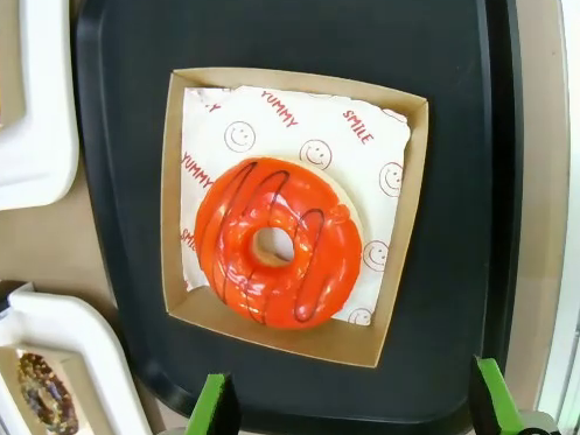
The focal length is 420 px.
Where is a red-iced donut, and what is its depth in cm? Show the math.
Pixel: (260, 194)
Opposite edges: (197, 215), (359, 272)
Size in pixels = √((359 - 197)² + (272 - 215)²) = 172 px
True size ≈ 9.2 cm
Depth = focal length × true size / size in pixels = 420 × 9.2 / 172 = 22.5 cm
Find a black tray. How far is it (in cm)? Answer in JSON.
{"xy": [426, 30], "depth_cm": 19.7}
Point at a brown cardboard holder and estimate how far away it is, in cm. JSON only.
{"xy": [68, 365], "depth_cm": 31.8}
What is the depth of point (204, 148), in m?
0.230
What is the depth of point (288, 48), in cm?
21.6
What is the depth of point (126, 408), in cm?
30.8
